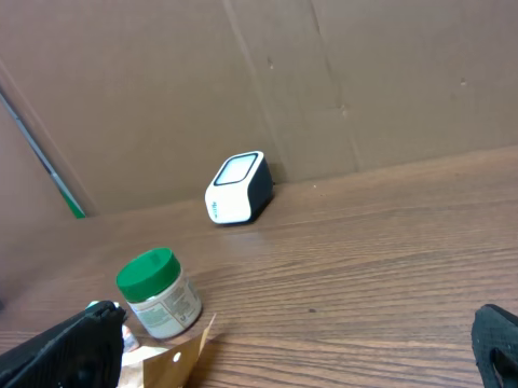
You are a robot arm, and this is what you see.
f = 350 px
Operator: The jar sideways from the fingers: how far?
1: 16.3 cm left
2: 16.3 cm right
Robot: 1
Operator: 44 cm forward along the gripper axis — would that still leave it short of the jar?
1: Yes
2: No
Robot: 2
